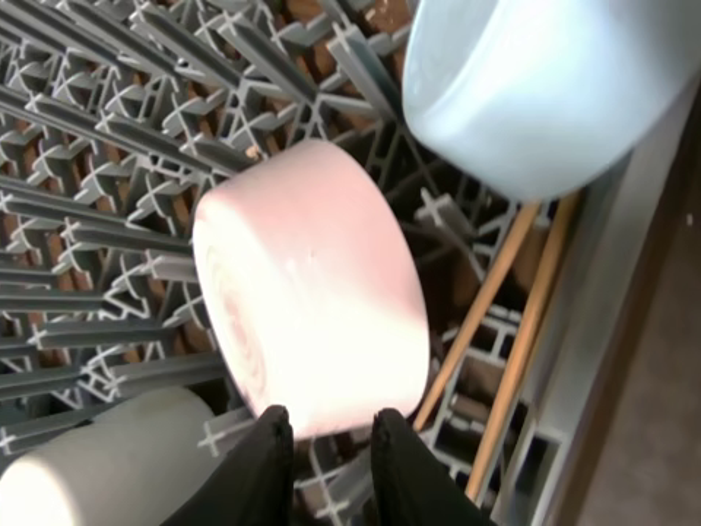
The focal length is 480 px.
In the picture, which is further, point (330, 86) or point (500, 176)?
point (330, 86)

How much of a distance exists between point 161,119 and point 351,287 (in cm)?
22.7

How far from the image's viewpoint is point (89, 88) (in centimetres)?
32.4

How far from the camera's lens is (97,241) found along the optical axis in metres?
0.224

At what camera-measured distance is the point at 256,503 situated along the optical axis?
6.4cm

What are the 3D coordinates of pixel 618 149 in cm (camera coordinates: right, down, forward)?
(7.7, -3.3, 13.9)

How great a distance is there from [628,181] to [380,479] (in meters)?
0.106

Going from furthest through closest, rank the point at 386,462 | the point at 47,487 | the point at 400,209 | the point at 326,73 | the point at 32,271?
the point at 32,271 > the point at 326,73 > the point at 400,209 > the point at 47,487 > the point at 386,462

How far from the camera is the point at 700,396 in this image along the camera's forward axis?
20.1 cm

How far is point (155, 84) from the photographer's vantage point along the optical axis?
0.307 m

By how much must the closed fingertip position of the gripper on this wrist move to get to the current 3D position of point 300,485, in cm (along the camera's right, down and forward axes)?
(-2.1, 8.0, 14.6)

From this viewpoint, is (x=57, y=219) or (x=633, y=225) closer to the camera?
(x=633, y=225)

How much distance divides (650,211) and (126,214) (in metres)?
0.286

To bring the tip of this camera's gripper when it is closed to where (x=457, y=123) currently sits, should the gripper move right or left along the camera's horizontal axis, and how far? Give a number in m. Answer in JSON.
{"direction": "right", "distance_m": 0.038}

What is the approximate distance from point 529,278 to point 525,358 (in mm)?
39

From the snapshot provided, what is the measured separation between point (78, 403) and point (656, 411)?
0.328m

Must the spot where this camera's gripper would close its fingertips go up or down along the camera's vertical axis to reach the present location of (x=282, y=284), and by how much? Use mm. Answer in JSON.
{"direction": "up", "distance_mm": 28}

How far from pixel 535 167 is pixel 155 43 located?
25.8 cm

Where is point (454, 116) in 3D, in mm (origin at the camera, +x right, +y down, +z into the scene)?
(32, -46, 150)

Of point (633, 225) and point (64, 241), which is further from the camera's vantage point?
point (64, 241)

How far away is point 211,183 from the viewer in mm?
285

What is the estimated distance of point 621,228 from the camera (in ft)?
0.430

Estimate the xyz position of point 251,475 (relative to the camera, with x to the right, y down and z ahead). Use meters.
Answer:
(-0.014, 0.030, 0.065)

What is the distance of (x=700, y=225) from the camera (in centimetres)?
20.6

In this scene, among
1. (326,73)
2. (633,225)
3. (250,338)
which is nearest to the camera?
(633,225)

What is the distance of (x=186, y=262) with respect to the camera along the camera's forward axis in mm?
206

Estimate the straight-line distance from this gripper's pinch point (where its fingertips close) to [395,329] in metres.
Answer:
0.059
